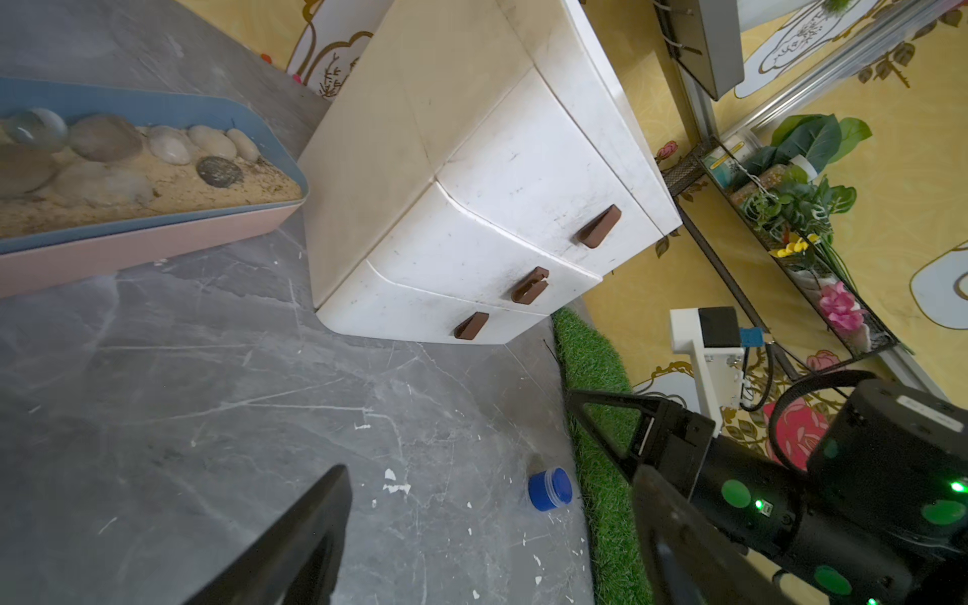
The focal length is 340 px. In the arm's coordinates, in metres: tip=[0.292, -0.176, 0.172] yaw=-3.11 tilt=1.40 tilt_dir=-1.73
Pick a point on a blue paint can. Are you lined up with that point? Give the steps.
Blue paint can: at (549, 486)
Where the gripper would land if lowered vertically: (248, 580)
Offset right in the image: about 0.234 m
Offset up in the image: about 0.096 m
Image right, in the arm's axes = (cos(yaw), sin(yaw)) = (cos(-3.11), sin(-3.11)) = (-1.000, -0.032)
Image up, in the arm's axes = (-sin(yaw), cos(yaw)) = (0.032, -1.000)
Move = offset right * image right + offset up * image up = 0.234 * (-1.000, -0.032) + 0.096 * (0.032, -1.000) = (-0.231, -0.103) m
New position = tip + move = (0.292, -0.176) + (-0.231, -0.103) = (0.061, -0.279) m
Length of the move = sqrt((-0.231)^2 + (-0.103)^2) = 0.253 m
Lined up (within 0.02 m)? 0.253 >= 0.02, so no
